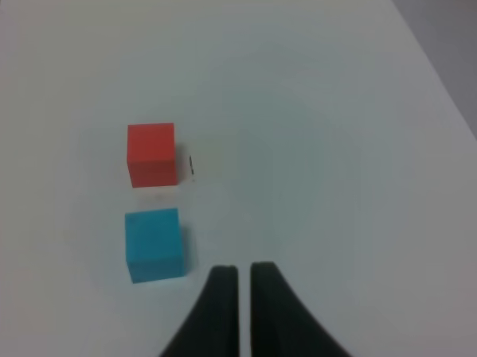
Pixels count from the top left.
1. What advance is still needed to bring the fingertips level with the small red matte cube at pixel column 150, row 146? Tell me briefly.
Looks like 274 mm.
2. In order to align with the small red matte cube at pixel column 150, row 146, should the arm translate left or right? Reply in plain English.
The small red matte cube at pixel column 150, row 146? left.
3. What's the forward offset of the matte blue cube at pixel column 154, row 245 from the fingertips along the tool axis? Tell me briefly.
Looks like 200 mm.
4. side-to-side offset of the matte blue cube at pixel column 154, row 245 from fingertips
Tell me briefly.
Best guess: 52 mm to the left.
